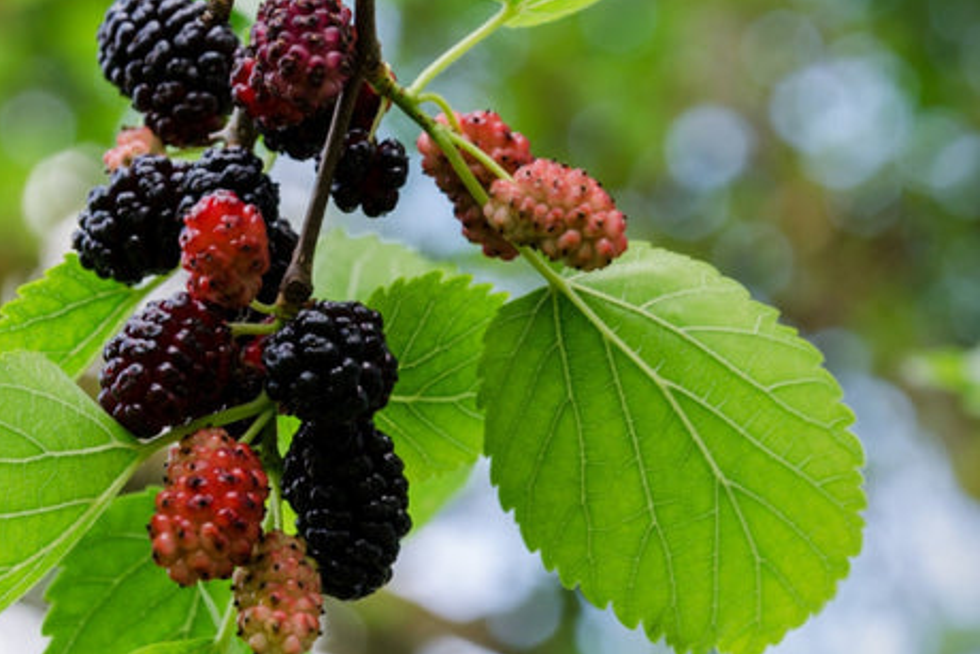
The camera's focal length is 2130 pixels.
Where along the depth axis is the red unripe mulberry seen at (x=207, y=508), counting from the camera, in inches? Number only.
9.5
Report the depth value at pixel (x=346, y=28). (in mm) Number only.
254
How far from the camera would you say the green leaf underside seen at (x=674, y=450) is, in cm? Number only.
27.1
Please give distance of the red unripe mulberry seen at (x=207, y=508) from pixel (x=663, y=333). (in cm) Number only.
6.9
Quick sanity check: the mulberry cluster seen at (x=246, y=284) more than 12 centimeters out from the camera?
Yes.
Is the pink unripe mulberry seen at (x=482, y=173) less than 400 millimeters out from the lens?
Yes.
